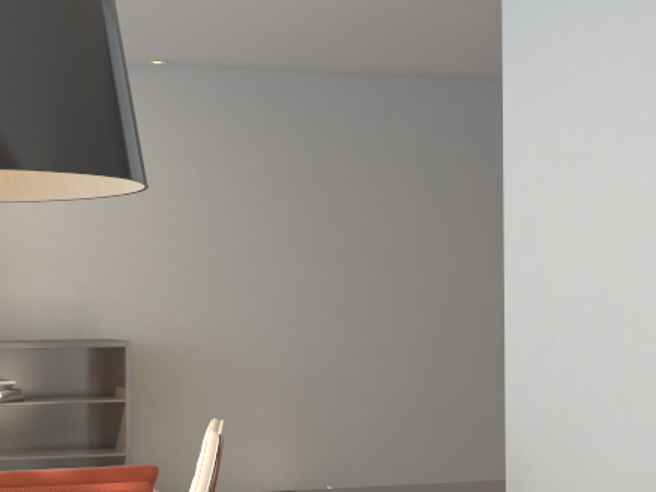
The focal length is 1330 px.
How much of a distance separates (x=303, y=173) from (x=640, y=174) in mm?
4608

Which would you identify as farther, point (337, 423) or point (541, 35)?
point (337, 423)

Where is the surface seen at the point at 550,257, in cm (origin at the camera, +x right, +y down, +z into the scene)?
(102, 6, 638)

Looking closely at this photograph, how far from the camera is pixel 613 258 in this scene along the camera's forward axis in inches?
233

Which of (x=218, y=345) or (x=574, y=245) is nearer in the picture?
(x=574, y=245)

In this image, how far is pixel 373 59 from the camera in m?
9.66

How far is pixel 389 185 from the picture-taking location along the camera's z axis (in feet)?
34.1

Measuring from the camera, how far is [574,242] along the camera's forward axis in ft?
20.3

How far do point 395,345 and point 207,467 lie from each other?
4.40 meters

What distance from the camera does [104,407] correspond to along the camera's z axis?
9282mm

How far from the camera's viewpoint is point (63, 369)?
918cm

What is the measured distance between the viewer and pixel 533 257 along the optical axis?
6502 millimetres

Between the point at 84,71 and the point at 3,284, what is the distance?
25.5 feet

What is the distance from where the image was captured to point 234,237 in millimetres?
9882

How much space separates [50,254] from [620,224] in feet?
15.4

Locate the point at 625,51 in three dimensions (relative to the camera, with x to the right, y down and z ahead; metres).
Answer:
(1.24, -0.82, 5.87)

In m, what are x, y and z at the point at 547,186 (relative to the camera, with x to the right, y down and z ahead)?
(1.01, -0.27, 6.41)

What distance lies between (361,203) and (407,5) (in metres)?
2.62

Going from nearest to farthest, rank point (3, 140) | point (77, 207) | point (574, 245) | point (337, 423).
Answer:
point (3, 140) < point (574, 245) < point (77, 207) < point (337, 423)

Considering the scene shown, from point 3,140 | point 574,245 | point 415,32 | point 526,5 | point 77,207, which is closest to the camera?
point 3,140

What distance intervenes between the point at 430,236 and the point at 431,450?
5.46 feet

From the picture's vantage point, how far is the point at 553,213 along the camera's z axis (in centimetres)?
636

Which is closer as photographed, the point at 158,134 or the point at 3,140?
the point at 3,140
